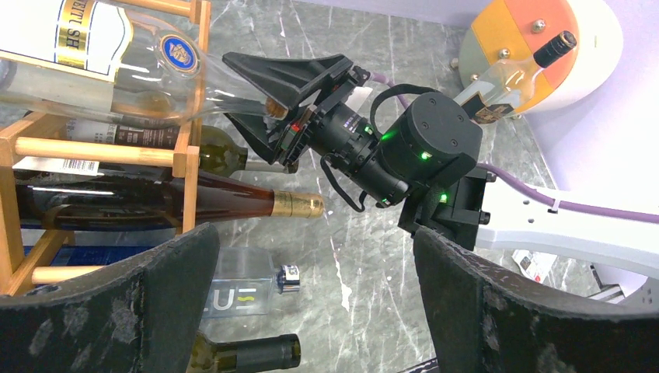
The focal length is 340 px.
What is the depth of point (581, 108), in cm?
77.2
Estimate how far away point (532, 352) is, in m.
0.067
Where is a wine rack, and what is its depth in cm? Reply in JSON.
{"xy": [33, 137], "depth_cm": 23.7}
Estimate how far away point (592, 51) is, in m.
0.578
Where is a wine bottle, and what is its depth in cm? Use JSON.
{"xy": [502, 89], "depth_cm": 53.6}
